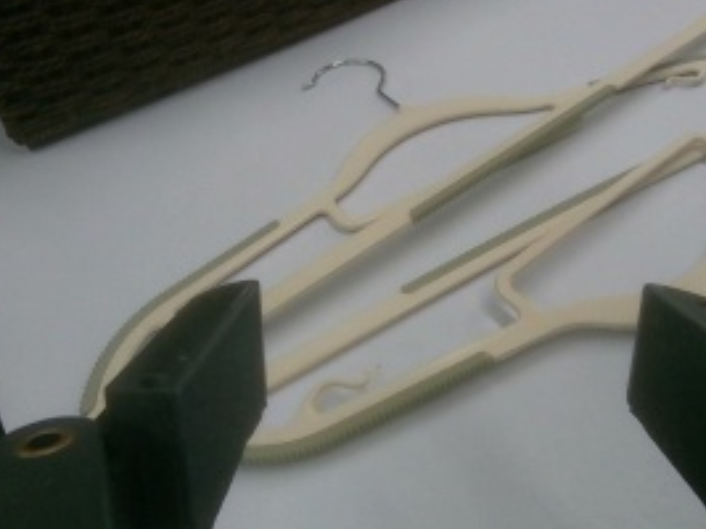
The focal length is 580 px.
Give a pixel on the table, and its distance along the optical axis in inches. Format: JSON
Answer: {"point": [553, 424], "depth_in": 7.8}
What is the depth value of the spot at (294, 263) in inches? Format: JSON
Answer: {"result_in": 10.6}
